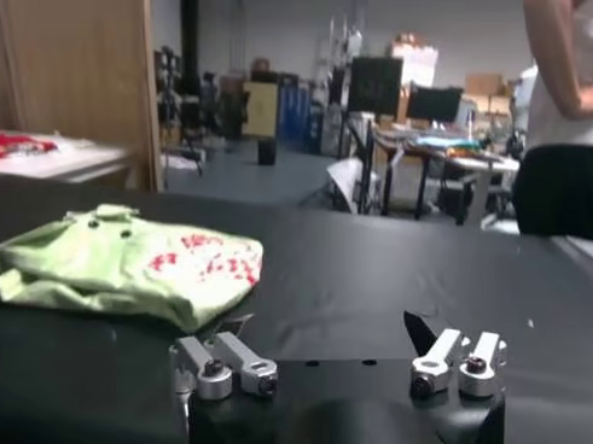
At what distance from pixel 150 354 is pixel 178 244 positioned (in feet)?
0.554

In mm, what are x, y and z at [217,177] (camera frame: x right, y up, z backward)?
(-885, 500, -4587)

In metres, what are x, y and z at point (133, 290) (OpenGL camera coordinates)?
(-0.161, -0.068, -0.399)

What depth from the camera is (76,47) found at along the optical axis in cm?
156.9

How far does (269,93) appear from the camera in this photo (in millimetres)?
7780

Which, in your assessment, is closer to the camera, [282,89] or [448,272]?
[448,272]

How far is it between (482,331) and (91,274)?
425 mm

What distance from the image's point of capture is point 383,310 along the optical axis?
452mm

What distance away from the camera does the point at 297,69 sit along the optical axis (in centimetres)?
760.1

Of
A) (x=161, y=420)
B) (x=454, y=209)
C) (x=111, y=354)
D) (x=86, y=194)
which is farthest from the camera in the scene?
(x=454, y=209)

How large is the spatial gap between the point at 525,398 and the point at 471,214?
1597mm

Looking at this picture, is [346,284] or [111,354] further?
[346,284]

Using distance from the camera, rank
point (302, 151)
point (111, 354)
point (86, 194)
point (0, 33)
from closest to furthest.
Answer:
point (111, 354) < point (86, 194) < point (0, 33) < point (302, 151)

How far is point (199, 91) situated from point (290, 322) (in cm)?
681.6

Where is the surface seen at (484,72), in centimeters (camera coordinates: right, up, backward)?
(314.9, 248.5, -650.0)

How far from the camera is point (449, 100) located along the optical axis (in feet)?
12.821

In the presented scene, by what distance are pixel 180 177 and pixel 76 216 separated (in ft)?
13.338

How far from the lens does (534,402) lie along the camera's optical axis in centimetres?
32.1

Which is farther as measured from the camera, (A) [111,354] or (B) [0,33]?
(B) [0,33]

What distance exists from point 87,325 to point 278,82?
7.809 meters

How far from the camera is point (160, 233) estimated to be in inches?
20.45

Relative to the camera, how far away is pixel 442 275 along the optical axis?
1.812 feet

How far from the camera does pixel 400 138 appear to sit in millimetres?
2673
